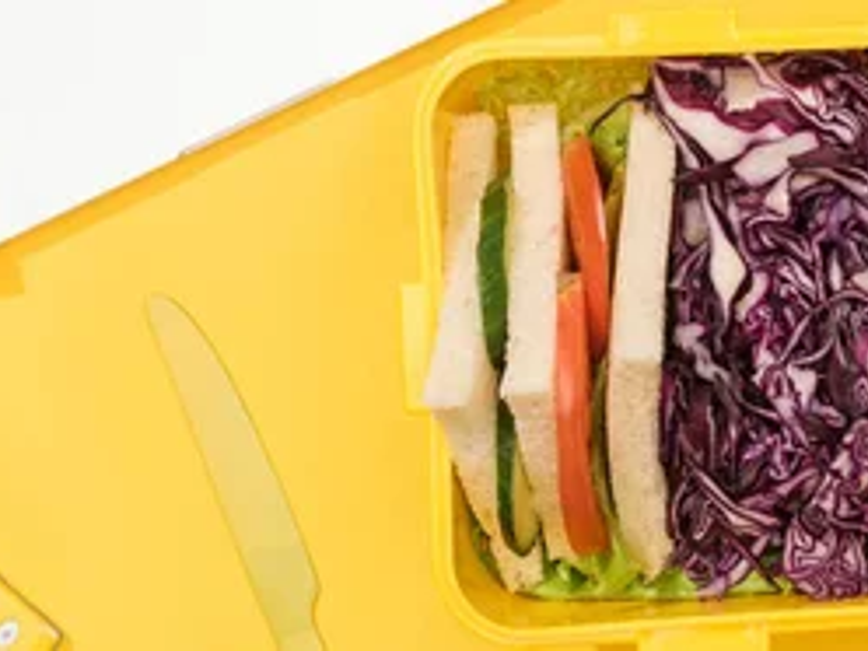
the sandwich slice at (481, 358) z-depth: 0.713 meters
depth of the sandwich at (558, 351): 0.709 meters
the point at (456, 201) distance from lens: 0.730 meters
